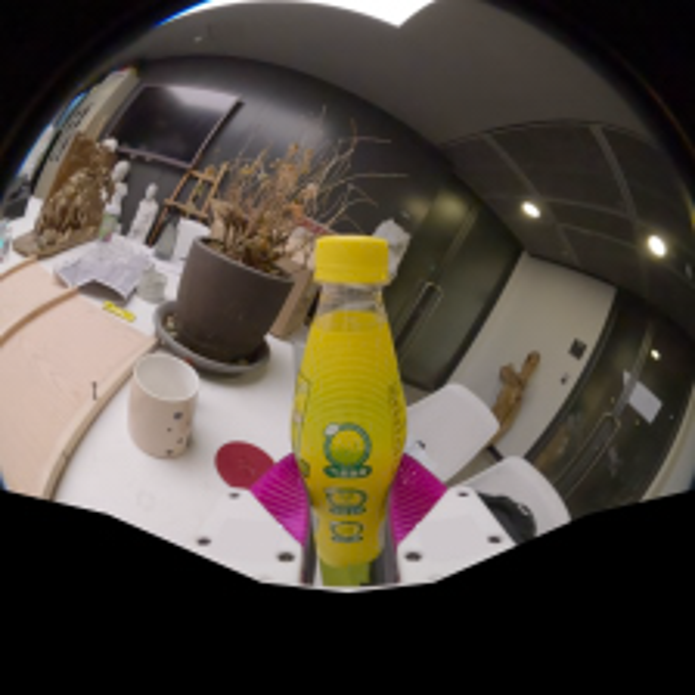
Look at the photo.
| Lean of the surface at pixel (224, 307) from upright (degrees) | 4 deg |
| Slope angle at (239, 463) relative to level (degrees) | 1 deg |
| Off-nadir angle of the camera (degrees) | 74 deg |
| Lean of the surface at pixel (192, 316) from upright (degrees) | 8 deg |
